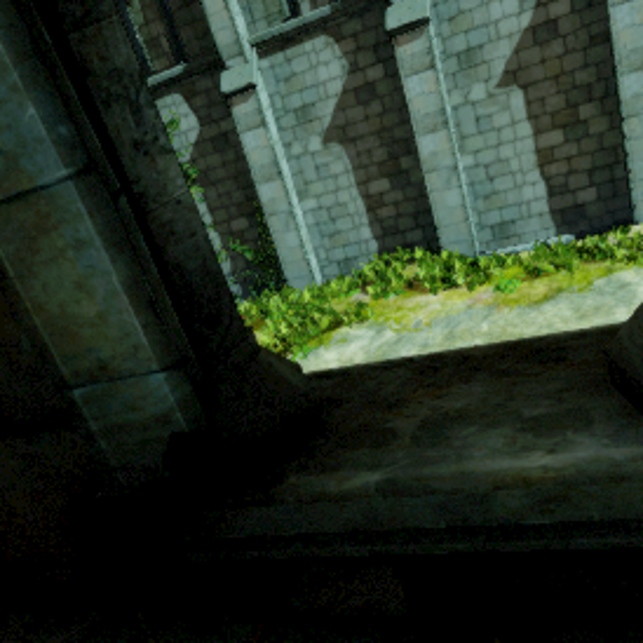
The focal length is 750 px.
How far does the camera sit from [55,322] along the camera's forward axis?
144cm

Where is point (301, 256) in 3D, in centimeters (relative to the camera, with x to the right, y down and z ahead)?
(-56, -140, 1799)

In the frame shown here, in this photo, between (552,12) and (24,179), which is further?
(552,12)

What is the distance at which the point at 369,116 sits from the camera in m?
16.9

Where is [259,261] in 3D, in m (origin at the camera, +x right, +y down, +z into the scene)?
(-1.62, -1.36, 18.70)

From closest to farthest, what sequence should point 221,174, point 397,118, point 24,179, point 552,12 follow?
point 24,179, point 552,12, point 397,118, point 221,174

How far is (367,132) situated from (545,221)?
420 cm

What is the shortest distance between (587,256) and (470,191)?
11.0ft

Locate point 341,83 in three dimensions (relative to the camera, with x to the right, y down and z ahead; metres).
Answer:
(0.30, -4.88, 16.86)

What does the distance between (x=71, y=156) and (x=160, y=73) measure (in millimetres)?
17602

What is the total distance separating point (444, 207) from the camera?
16690 millimetres

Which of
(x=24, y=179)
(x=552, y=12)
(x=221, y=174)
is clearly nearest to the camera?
(x=24, y=179)

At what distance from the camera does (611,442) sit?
1253 millimetres

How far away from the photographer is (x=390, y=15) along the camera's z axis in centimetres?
1567

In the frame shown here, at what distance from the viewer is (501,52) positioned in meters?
15.8

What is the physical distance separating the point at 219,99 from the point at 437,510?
57.1 feet

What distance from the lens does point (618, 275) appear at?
1382cm

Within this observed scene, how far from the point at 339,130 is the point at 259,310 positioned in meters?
4.24

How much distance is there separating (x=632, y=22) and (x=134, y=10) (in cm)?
1007

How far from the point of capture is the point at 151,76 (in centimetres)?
1826

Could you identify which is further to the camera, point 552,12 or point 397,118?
point 397,118

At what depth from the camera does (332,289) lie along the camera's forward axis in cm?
1714
